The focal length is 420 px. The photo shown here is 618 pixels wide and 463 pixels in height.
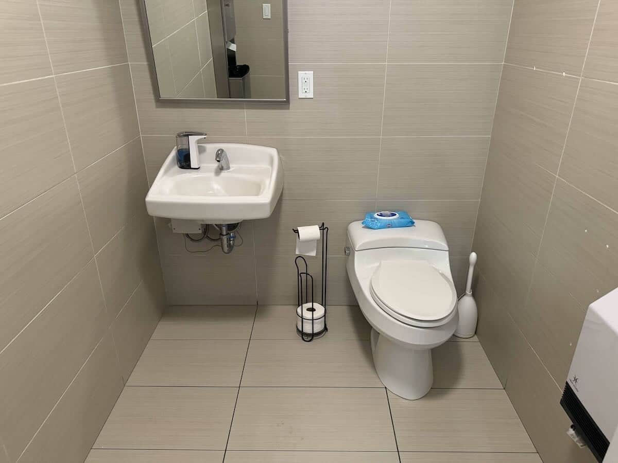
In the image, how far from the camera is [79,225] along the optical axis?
4.55ft

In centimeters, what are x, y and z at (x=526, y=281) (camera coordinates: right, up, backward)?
(81, -19, -156)

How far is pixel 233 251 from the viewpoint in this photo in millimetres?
2139

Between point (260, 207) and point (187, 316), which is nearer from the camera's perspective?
point (260, 207)

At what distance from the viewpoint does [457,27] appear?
167cm

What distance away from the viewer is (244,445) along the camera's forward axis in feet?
4.94

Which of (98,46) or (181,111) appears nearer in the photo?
(98,46)

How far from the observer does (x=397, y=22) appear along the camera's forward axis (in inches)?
65.7

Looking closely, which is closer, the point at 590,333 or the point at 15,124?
the point at 590,333

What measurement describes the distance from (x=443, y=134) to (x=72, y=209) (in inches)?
58.9

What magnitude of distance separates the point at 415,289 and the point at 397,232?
32cm

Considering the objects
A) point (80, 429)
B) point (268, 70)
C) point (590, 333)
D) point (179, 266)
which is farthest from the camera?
point (179, 266)

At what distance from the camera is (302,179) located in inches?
76.9

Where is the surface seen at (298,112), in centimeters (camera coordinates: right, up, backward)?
(-4, 52, -182)

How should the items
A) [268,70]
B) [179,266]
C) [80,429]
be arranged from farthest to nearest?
[179,266] > [268,70] > [80,429]

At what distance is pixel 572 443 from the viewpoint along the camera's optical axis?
125 cm

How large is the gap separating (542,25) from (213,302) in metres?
1.92

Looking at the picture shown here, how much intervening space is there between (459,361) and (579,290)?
778 millimetres

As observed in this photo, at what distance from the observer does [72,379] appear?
1.36m

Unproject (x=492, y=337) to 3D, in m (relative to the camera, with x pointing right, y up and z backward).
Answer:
(0.83, -0.48, -1.89)

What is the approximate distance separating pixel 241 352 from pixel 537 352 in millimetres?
1232

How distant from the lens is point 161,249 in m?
2.12

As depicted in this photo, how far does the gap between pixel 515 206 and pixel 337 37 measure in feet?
3.22
